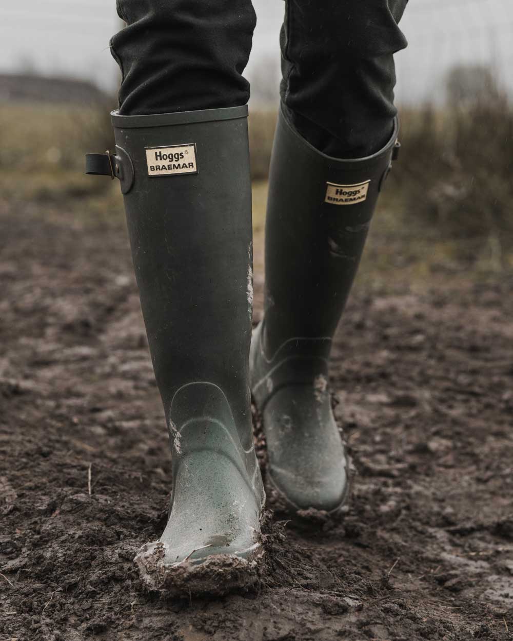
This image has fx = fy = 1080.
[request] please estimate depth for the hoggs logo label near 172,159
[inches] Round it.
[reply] 39 inches
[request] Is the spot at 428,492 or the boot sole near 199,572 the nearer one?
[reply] the boot sole near 199,572
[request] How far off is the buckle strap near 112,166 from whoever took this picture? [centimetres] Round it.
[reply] 102 centimetres
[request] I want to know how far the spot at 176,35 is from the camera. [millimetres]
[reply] 944 millimetres
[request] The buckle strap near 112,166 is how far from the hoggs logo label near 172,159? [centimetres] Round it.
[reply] 7 centimetres
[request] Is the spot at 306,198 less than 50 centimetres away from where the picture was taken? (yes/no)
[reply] no
